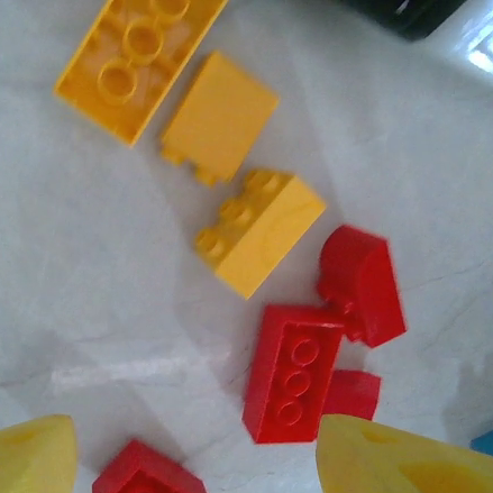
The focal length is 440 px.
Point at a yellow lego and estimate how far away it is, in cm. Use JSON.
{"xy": [261, 225], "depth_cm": 16.5}
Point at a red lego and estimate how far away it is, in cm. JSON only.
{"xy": [298, 345], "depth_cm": 20.2}
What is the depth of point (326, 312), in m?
0.21
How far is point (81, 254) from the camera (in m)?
0.18
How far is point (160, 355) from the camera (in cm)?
20.6
